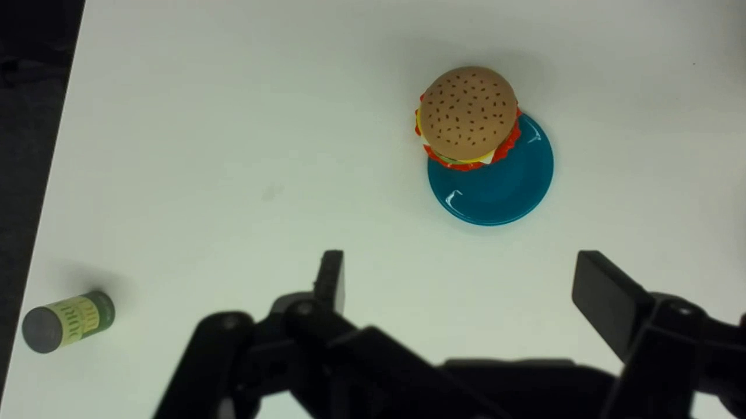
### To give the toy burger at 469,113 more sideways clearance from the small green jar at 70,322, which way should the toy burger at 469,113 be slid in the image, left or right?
Right

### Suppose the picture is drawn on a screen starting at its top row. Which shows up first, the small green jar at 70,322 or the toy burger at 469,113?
The toy burger

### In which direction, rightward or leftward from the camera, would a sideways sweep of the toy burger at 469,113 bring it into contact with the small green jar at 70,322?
Leftward

